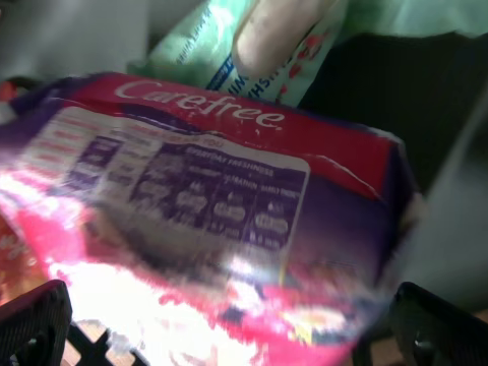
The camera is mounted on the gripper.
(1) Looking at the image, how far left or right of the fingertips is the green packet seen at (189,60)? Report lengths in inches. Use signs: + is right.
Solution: -0.5
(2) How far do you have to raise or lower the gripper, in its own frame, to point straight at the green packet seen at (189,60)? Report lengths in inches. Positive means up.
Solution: 2.4
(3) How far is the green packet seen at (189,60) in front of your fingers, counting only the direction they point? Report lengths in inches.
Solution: 1.9
